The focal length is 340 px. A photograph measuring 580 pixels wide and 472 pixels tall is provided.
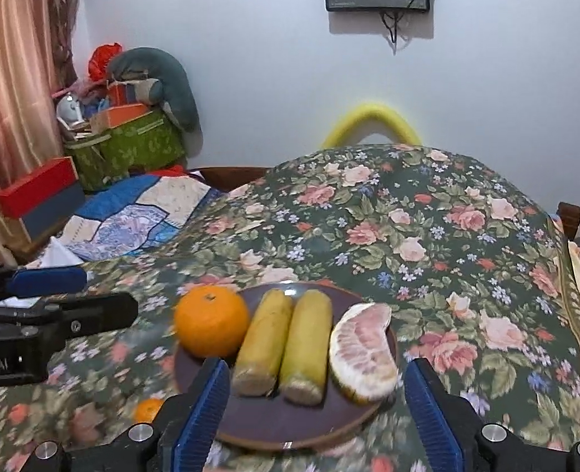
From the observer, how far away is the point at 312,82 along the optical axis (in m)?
1.381

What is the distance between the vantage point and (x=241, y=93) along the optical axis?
1.525 meters

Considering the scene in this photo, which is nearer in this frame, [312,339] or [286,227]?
[312,339]

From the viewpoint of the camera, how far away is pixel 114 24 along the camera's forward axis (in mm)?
1527

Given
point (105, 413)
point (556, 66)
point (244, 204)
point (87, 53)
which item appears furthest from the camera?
point (87, 53)

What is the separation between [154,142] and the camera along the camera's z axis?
1558 mm

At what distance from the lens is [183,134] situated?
1.755 meters

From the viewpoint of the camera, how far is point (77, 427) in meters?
0.218

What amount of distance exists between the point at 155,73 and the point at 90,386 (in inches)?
62.16

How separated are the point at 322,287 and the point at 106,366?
23.6 centimetres

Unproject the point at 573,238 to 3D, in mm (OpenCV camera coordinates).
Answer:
(712, -22, 654)

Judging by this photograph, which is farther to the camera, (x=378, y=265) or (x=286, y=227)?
(x=286, y=227)

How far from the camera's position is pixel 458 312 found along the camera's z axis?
317 mm

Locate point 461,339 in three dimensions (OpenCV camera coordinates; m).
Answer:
(0.163, 0.095, 0.288)

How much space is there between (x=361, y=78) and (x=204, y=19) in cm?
80.4

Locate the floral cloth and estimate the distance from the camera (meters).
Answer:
(464,257), 0.397 meters

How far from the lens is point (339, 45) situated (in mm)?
1254

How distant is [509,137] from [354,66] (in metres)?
0.694
